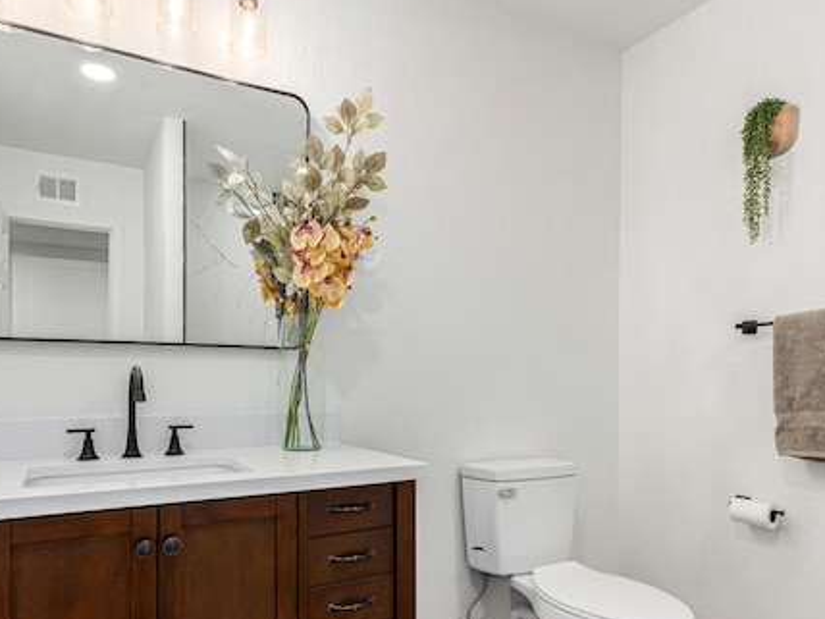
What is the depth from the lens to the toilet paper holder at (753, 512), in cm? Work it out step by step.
Opposite edges: (728, 504), (781, 521)
True size parallel to the image plane ≈ 19.1 cm
Size in pixels = sqrt((781 - 728)^2 + (521 - 504)^2) = 56 px
Focal length ≈ 590 px
Depth = focal length * true size / size in pixels = 590 * 19.1 / 56 = 201.2 cm
